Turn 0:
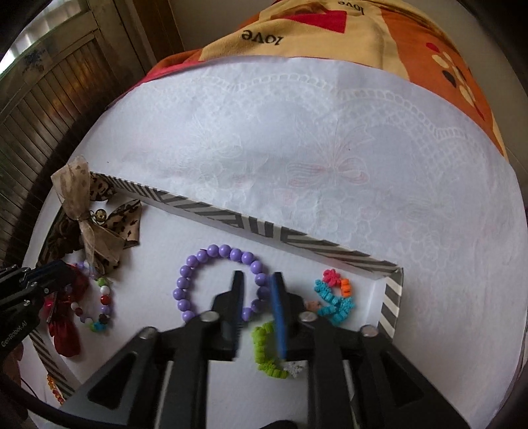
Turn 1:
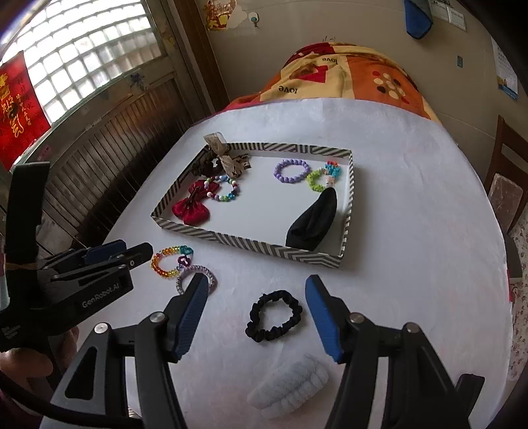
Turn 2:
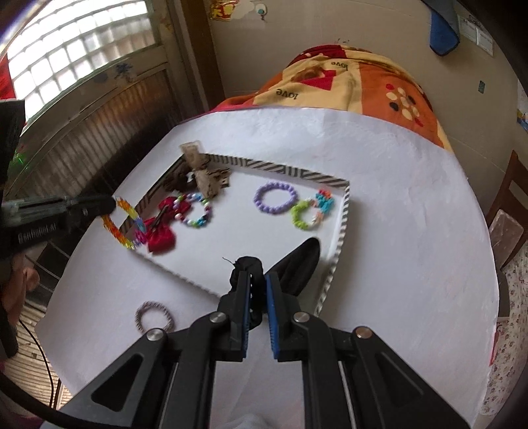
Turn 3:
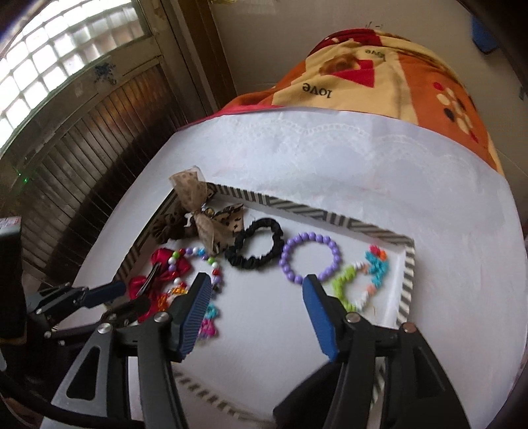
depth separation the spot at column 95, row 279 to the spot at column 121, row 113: 98 mm.
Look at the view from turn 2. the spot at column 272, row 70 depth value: 585 mm.
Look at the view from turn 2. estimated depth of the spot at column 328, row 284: 202 mm.
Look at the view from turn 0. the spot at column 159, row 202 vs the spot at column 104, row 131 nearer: The spot at column 159, row 202.
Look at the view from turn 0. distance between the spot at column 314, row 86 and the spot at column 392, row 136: 85 mm.
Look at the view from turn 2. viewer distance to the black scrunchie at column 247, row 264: 130 mm.
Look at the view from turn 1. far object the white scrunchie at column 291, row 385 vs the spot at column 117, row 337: The white scrunchie at column 291, row 385.
